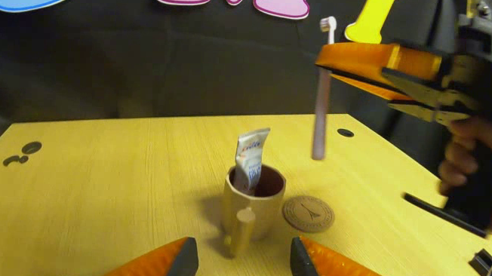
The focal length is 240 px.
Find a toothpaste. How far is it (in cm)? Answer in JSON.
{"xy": [253, 138], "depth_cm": 28.6}
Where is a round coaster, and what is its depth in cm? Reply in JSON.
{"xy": [307, 213], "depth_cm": 37.4}
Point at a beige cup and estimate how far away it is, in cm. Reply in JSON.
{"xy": [264, 202], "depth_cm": 27.5}
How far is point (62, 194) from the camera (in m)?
0.310
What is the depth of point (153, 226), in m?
0.308
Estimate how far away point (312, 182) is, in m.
0.455
